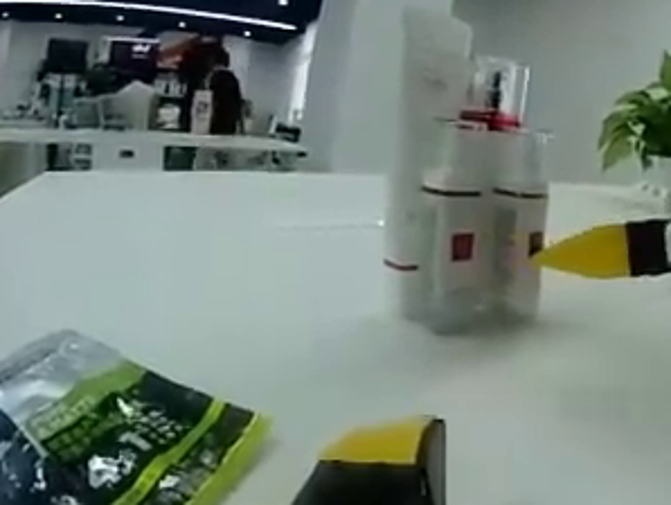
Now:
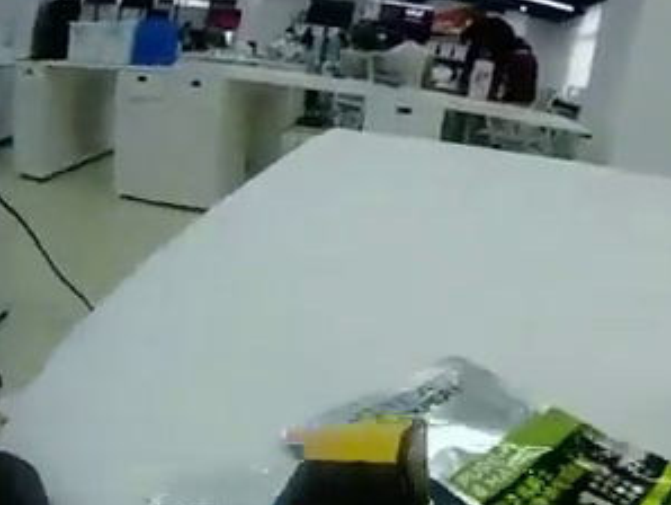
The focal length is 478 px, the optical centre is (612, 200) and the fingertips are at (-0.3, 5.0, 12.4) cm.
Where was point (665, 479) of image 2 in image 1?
[208, 416]
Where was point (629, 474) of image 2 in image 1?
[176, 415]
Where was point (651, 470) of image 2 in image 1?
[198, 409]
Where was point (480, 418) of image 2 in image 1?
[68, 376]
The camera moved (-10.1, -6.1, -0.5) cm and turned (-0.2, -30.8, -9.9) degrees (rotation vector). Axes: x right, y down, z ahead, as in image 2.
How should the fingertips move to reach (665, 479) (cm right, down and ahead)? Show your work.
Match in image 1: (208, 416)
Lens distortion: too large to triangulate
Depth ≈ 17.6 cm
Right of the camera ≈ 2.2 cm
Down from the camera ≈ 11.7 cm
Offset = (right, down, depth) − fingertips = (2.2, 11.7, 17.6) − (-0.3, 5.0, 12.4) = (2.5, 6.7, 5.2) cm
Would closing now pinch that exact spot? no
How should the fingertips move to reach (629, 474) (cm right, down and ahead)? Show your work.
Match in image 1: (176, 415)
Lens distortion: noticeable, but triangulation still works here
Corrected for the turn = (176, 415) rotated by (0.2, 30.8, 9.9) degrees = (493, 319)
Parallax in y = 319 − 474 = -155 px
Pixels from centre = 319 − 200 = 119 px
Depth = (focal length × move down − pixels from centre × move ahead) ÷ parallax = (478 × (-6.1) − 119 × (-0.5)) ÷ (-155) = (-2915.8 − (-59.5)) ÷ (-155) = -2856.3 ÷ (-155) = 18.4 cm
Right of the camera ≈ 0.7 cm
Down from the camera ≈ 11.9 cm
Offset = (right, down, depth) − fingertips = (0.7, 11.9, 18.4) − (-0.3, 5.0, 12.4) = (1.0, 6.9, 6.0) cm
Would closing now pinch that exact spot? no
